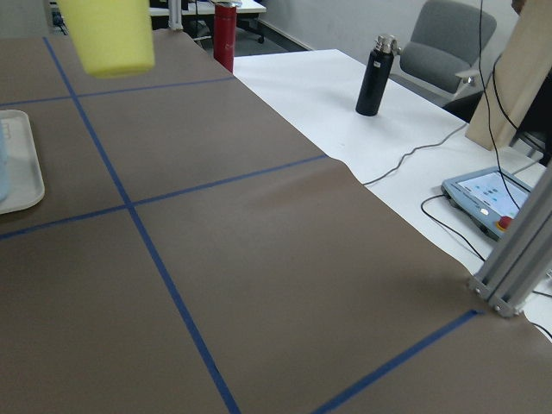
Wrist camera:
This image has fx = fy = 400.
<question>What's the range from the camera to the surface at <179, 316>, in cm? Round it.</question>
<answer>approx. 48 centimeters</answer>
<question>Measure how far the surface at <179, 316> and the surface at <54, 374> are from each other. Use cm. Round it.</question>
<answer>approx. 14 centimeters</answer>
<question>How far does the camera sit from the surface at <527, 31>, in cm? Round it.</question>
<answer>approx. 100 centimeters</answer>
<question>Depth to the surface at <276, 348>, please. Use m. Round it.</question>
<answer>approx. 0.47 meters</answer>
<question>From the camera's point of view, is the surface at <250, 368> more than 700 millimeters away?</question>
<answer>no</answer>
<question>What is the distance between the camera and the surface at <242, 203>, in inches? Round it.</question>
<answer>approx. 26 inches</answer>
